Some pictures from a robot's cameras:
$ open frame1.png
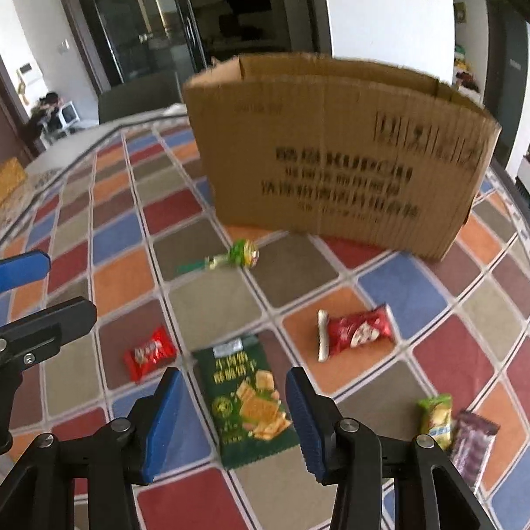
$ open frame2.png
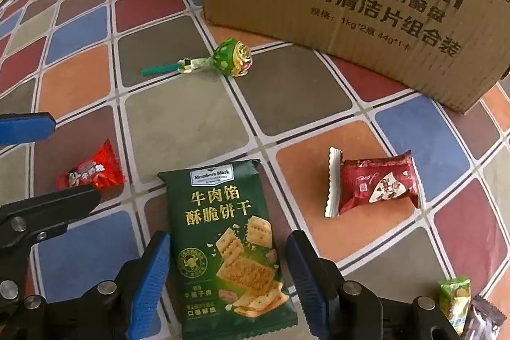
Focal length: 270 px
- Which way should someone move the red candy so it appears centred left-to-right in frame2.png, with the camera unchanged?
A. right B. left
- A.
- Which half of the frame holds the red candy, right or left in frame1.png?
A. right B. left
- A.
